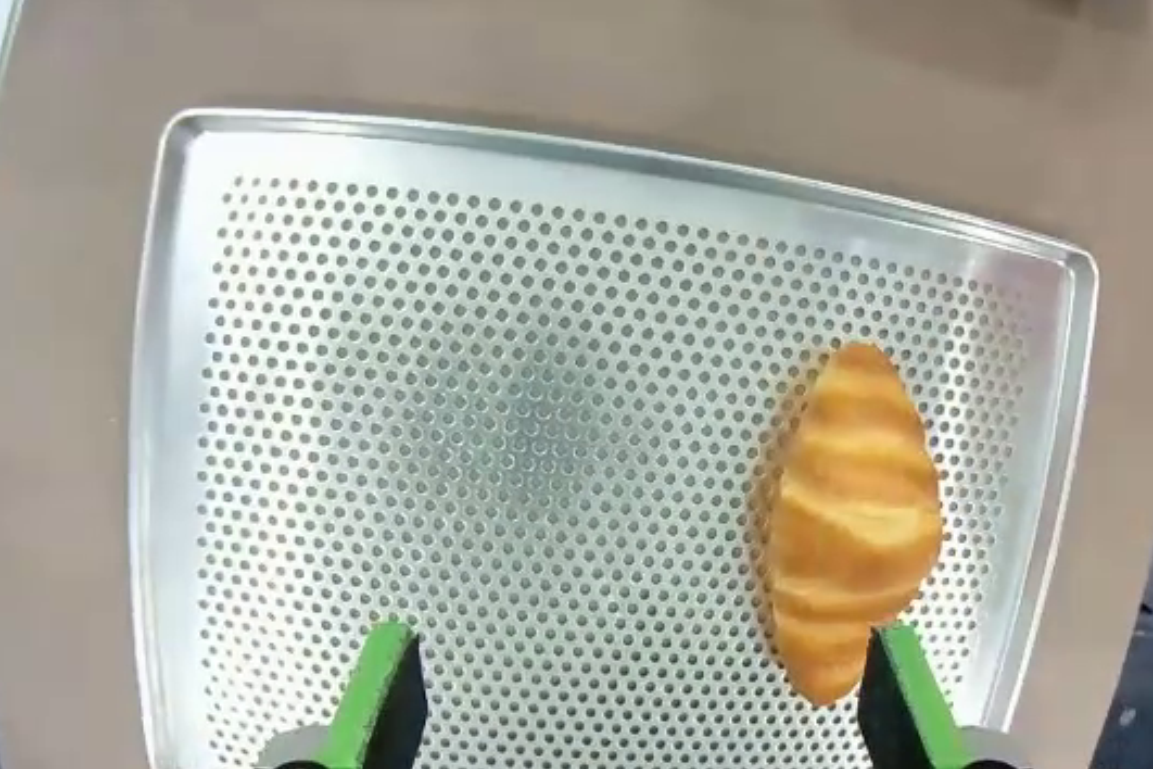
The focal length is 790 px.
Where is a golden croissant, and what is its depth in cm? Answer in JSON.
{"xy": [854, 513], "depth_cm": 27.5}
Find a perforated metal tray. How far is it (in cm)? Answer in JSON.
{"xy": [470, 381], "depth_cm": 29.8}
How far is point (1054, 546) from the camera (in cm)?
32.9
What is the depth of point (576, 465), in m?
0.306
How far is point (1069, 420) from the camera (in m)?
0.325
